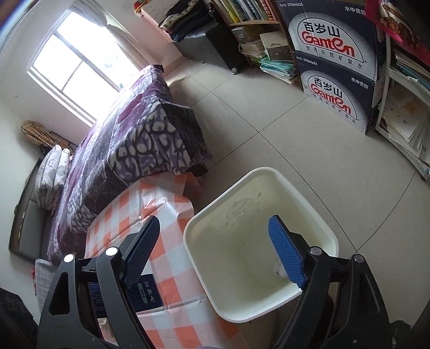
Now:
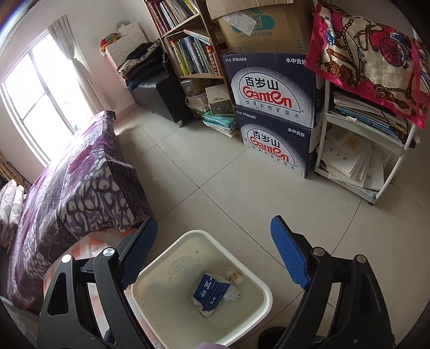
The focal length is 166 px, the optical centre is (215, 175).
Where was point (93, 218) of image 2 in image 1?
[145, 162]
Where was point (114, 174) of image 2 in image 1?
[169, 115]
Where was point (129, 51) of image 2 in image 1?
[168, 8]
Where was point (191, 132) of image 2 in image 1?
[247, 79]
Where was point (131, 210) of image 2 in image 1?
[187, 152]
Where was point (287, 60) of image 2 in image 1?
[346, 8]
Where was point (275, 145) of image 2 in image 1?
[338, 95]
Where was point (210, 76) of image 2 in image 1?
[264, 22]
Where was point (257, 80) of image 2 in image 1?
[316, 26]
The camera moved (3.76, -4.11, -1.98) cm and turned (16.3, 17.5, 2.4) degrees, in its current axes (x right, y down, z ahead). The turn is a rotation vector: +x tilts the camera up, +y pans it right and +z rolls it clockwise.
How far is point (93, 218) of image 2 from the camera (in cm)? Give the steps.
In image 1: (145, 162)
Lens distortion: too large to triangulate
Depth ≈ 43.9 cm
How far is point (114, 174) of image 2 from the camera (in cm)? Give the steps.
In image 1: (169, 115)
Lens distortion: too large to triangulate
Depth ≈ 49.0 cm
